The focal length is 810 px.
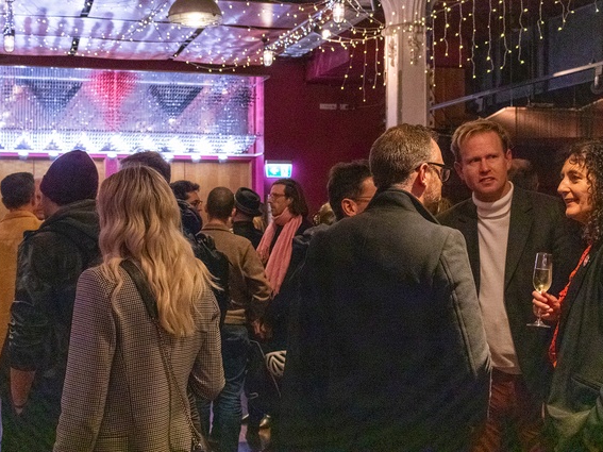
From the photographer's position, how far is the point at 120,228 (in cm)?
237

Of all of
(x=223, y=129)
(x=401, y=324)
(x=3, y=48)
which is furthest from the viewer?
(x=223, y=129)

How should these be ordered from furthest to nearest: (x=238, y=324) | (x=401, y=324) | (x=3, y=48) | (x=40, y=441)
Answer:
(x=3, y=48) > (x=238, y=324) > (x=40, y=441) > (x=401, y=324)

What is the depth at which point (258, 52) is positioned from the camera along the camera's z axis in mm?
11500

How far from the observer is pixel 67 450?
226 cm

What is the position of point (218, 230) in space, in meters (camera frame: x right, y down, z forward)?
(-0.49, 0.03, 4.80)

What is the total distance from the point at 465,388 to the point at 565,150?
132 centimetres

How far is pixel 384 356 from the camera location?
224 cm

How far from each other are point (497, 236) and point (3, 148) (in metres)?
10.7

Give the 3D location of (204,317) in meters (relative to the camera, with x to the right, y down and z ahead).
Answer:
(-0.30, 0.28, 2.51)

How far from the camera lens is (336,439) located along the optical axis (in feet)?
7.62

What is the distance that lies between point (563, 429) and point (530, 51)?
10391 mm

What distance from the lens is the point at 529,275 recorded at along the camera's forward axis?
311 cm

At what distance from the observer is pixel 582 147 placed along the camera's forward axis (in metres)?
2.92

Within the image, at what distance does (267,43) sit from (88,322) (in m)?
8.90

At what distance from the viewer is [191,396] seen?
255 centimetres

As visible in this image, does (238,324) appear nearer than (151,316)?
No

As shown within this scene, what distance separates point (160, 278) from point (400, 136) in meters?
0.81

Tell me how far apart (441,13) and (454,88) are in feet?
7.10

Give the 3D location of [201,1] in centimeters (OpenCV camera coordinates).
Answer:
(-74, -167, 598)

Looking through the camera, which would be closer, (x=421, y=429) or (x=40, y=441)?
(x=421, y=429)

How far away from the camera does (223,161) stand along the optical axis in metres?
13.5

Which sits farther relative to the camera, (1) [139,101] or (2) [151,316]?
(1) [139,101]
